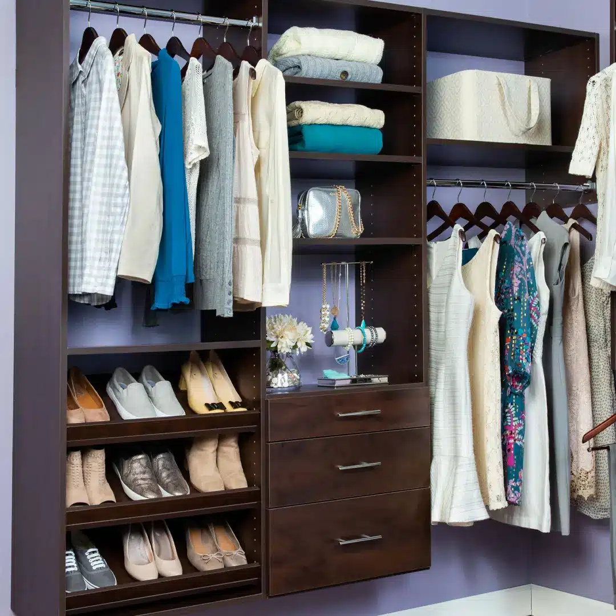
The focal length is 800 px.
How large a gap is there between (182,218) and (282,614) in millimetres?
1598

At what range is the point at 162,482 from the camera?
235cm

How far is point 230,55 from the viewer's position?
2416 mm

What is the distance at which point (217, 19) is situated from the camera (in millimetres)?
2451

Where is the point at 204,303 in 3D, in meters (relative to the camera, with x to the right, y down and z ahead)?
(-0.30, -0.01, 2.31)

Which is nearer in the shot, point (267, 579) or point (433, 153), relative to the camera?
point (267, 579)

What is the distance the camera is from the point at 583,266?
299cm

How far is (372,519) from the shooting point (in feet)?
8.37

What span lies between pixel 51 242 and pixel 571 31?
2.09 meters

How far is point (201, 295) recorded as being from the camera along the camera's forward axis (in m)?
2.31

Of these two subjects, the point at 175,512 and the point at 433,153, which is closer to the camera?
the point at 175,512

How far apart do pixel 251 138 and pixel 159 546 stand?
1.23 m

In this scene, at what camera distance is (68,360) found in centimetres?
254

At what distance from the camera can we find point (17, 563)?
8.23 ft

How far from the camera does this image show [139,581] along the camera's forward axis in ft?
7.37

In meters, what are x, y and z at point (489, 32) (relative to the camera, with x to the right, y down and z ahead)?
(0.68, -1.03, 3.00)

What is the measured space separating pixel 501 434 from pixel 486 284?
21.0 inches

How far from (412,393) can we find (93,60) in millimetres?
1409

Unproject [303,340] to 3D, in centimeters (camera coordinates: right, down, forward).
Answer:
(-2, 11, 264)

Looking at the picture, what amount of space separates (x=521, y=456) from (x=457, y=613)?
86 centimetres

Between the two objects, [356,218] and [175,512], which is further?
[356,218]
